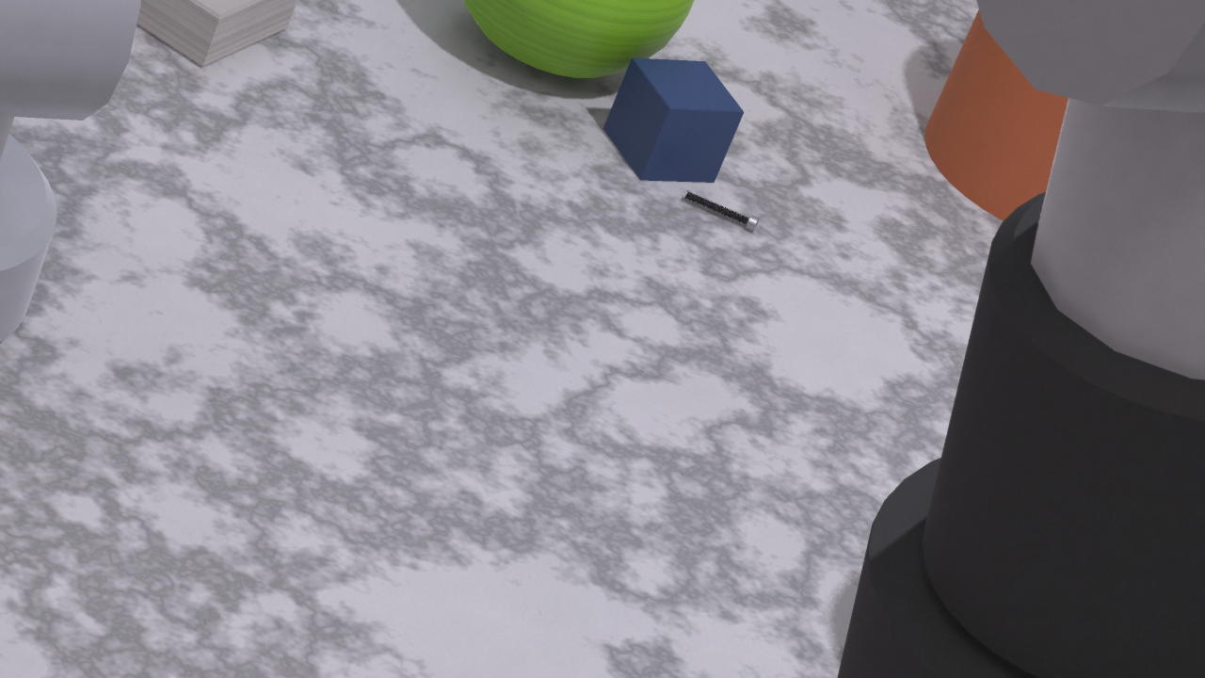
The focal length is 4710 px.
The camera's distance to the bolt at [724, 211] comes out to 1.42 m.
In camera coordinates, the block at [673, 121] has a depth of 1.42 m.
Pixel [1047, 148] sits 1.47 m from the camera.
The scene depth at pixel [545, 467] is 1.28 m.
